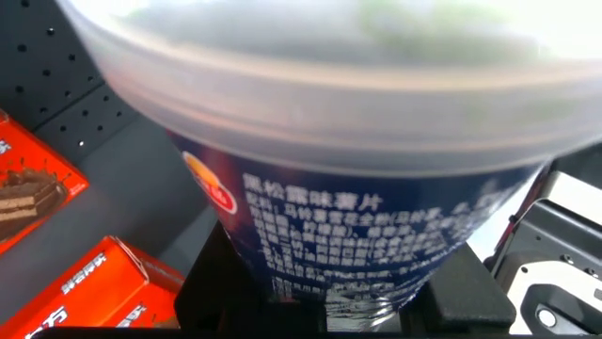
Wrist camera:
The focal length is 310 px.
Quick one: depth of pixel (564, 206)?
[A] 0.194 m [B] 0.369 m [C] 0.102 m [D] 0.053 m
[B]
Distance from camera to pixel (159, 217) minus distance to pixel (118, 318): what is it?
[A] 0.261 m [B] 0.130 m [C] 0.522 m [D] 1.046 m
[B]
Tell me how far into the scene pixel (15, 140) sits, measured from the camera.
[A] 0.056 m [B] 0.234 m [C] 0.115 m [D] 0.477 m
[B]
